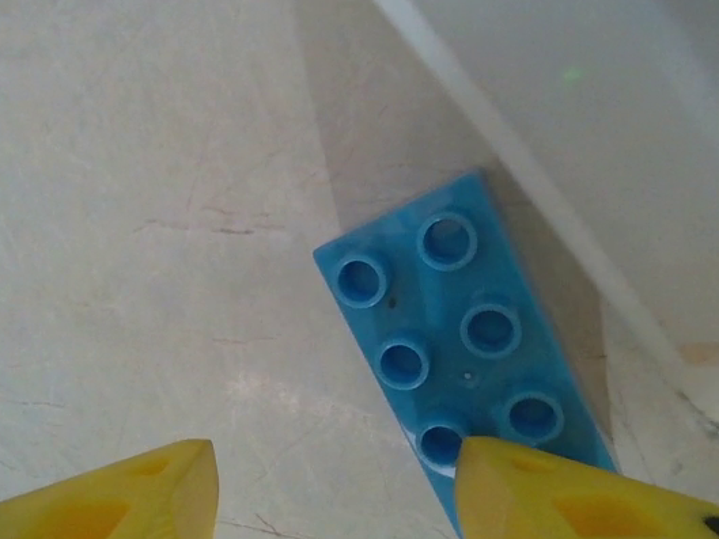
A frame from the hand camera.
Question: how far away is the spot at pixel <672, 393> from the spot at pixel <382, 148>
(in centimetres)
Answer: roughly 7.3 centimetres

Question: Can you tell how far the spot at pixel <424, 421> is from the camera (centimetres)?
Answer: roughly 9.6 centimetres

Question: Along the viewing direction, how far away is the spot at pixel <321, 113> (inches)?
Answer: roughly 4.2 inches

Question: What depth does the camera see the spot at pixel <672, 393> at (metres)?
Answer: roughly 0.104 metres

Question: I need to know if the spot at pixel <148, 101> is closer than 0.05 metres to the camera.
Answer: no

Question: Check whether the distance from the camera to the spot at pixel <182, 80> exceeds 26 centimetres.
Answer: no

